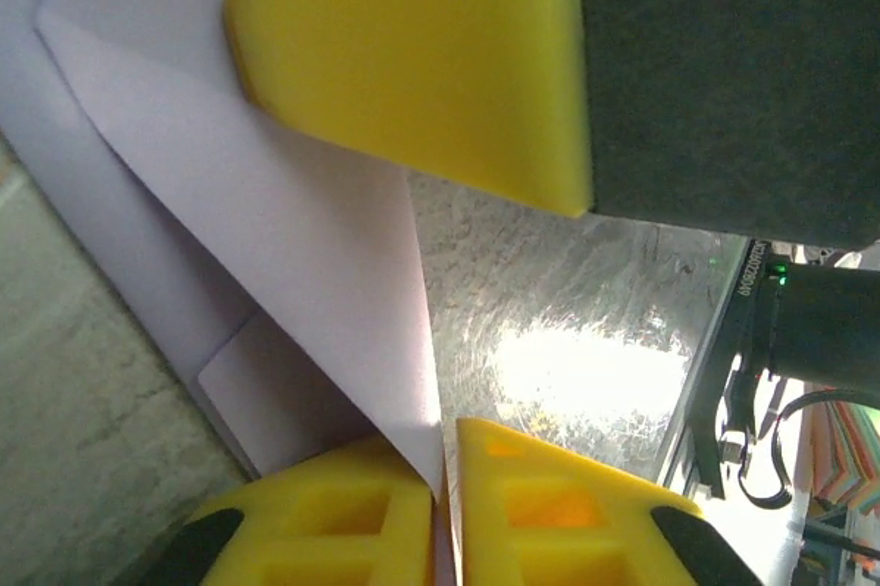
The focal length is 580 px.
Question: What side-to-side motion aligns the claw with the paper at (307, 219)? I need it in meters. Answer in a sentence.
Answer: The side-to-side move that centers the gripper on the paper at (307, 219) is 0.018m left.

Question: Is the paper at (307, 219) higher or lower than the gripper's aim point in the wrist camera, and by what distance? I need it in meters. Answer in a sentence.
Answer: Viewed through the wrist-mounted camera, the paper at (307, 219) is displaced vertically from the gripper's boresight by 0.041m up.

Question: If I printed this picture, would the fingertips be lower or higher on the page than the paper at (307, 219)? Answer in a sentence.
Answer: The fingertips are lower in the picture.

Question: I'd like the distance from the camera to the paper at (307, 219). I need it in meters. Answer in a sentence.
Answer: As far as I can tell, the paper at (307, 219) is 0.076m from the camera.

